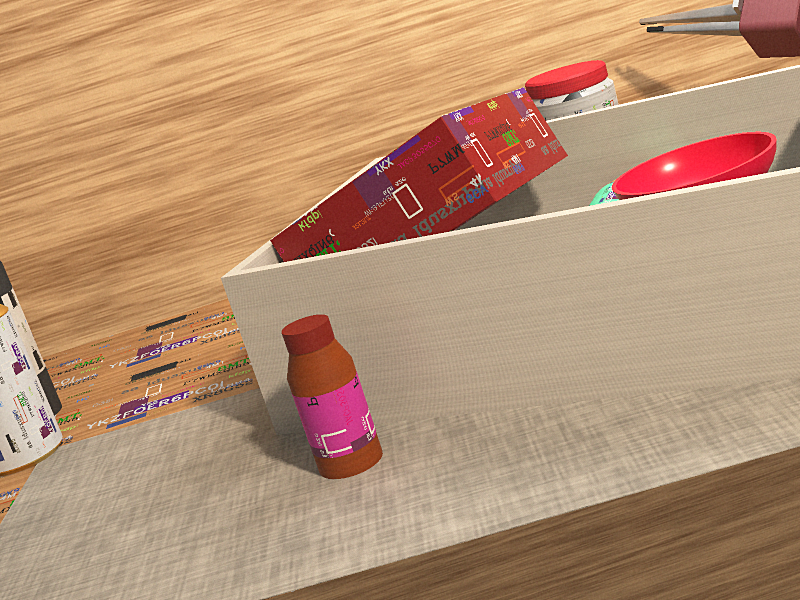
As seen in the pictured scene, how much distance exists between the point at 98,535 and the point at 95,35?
2.167 feet

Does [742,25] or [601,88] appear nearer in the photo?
[601,88]

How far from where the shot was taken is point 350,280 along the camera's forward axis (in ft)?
2.286

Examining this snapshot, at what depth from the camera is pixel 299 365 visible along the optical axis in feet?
2.142

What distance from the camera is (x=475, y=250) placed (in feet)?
2.165

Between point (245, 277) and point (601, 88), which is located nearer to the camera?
point (245, 277)

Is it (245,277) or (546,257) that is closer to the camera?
(546,257)

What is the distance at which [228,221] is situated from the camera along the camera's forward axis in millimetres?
1245

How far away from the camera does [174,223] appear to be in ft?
4.058

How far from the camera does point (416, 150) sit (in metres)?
0.715

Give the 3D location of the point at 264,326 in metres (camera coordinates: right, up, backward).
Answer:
(-0.091, -0.018, -0.733)

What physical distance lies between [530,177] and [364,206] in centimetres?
12.6

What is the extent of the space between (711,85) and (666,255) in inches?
11.69

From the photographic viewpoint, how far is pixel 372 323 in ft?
2.309

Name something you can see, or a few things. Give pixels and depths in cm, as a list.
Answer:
- bowl (699, 165): 74.2 cm
- box (432, 180): 71.6 cm

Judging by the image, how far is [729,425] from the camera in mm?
594

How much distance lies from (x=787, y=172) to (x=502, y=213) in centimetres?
39.1

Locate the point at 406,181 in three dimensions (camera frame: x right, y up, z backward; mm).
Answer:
(4, 79, -723)
